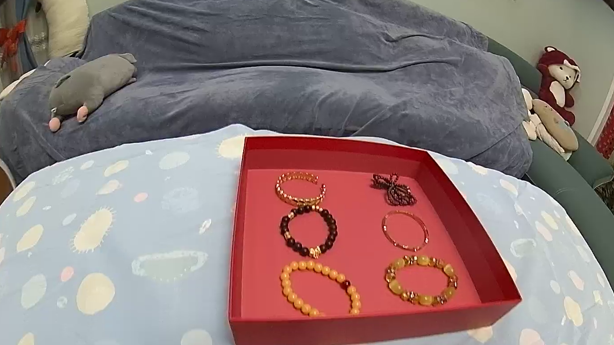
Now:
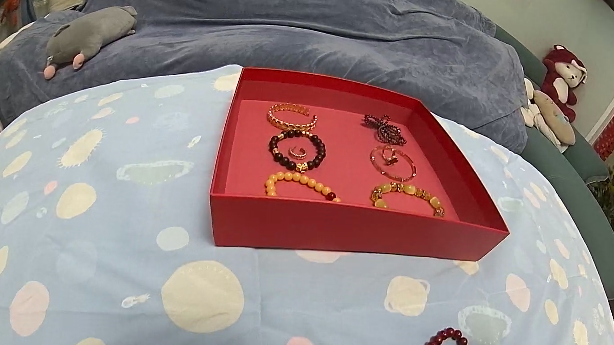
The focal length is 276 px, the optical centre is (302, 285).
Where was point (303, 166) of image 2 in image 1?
[316, 251]
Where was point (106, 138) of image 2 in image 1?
[116, 220]
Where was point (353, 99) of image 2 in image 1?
[360, 159]
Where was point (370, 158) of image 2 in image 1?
[382, 227]
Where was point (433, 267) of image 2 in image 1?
[447, 344]
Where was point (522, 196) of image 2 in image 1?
[534, 234]
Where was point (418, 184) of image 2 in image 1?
[431, 251]
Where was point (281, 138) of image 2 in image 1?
[291, 217]
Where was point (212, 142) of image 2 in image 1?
[224, 227]
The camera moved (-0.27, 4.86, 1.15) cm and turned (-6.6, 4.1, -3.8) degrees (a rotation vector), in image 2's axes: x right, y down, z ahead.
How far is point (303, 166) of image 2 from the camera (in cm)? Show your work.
In image 1: (316, 251)
Lens distortion: too large to triangulate
Estimated depth ≈ 23.3 cm
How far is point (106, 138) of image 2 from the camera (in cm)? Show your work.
In image 1: (116, 220)
Lens distortion: too large to triangulate
Estimated depth ≈ 22.1 cm
